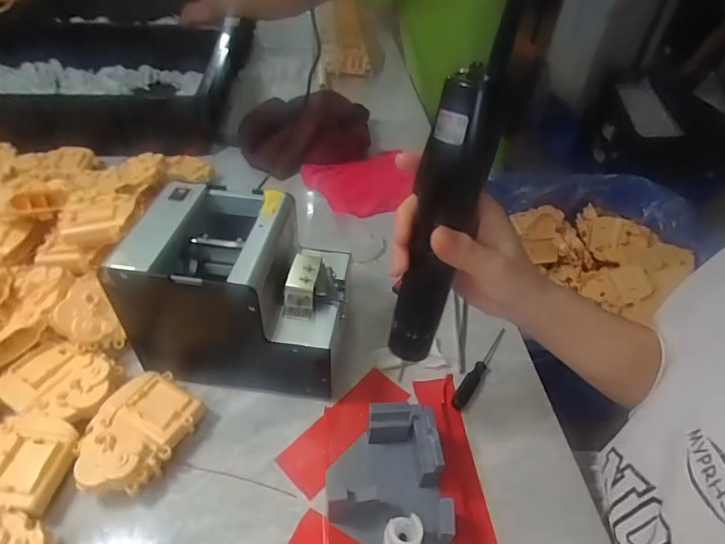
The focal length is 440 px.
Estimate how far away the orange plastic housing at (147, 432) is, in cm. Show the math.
Edges: (171, 378), (83, 489)
True span across the line of sight ≈ 12.0 cm
Apparent span = √((171 − 83)² + (489 − 378)²) = 142 px
Distance = focal length × true span / apparent span = 440 × 12.0 / 142 = 37.2 cm
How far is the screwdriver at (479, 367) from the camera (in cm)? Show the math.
Edges: (504, 329), (455, 408)
True span across the line of sight ≈ 9.5 cm
Apparent span = √((504 − 455)² + (408 − 329)²) = 93 px
Distance = focal length × true span / apparent span = 440 × 9.5 / 93 = 44.9 cm
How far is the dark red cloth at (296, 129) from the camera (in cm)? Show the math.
Edges: (239, 147), (369, 113)
True span across the line of sight ≈ 22.3 cm
Apparent span = √((369 − 239)² + (147 − 113)²) = 134 px
Distance = focal length × true span / apparent span = 440 × 22.3 / 134 = 73.2 cm
